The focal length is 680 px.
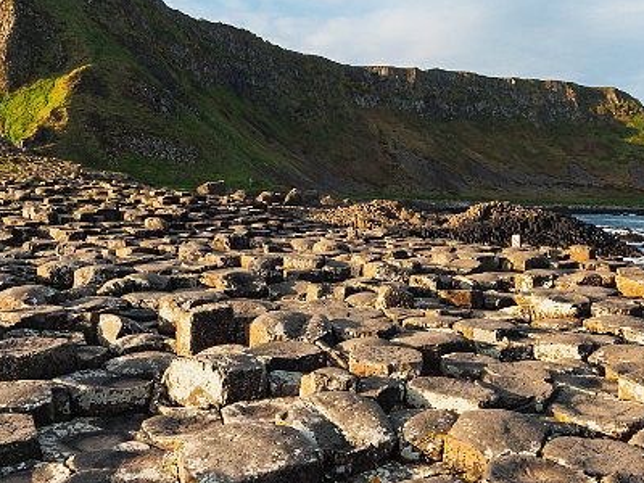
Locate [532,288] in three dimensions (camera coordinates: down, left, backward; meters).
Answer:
(0.71, -3.29, -10.60)

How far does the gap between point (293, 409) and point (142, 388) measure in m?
1.40

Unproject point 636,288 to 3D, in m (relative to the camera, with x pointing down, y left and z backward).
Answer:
(0.72, -5.01, -10.77)

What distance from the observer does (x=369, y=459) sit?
4.38m

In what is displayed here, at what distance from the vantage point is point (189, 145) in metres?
54.1

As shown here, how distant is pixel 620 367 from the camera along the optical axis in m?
5.91

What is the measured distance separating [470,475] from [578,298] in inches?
226

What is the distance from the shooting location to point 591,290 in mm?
10581

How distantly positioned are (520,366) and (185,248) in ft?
26.8

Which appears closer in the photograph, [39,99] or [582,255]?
[582,255]

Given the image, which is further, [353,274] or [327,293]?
[353,274]

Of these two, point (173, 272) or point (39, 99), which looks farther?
point (39, 99)

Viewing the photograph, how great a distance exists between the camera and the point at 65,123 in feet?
153

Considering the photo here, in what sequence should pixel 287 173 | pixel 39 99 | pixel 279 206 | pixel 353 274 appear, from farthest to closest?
pixel 287 173, pixel 39 99, pixel 279 206, pixel 353 274

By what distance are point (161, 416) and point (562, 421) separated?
2913 mm

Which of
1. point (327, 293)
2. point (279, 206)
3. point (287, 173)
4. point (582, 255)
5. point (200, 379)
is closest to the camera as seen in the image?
point (200, 379)

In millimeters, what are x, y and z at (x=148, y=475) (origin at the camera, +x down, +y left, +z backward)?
(1372, 1016, -4174)

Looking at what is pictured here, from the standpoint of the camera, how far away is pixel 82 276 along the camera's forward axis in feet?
30.7

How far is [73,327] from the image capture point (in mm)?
7167

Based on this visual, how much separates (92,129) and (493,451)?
4804 cm

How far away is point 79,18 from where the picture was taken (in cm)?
6224

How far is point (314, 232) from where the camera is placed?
19817mm

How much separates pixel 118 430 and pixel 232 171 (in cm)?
5155
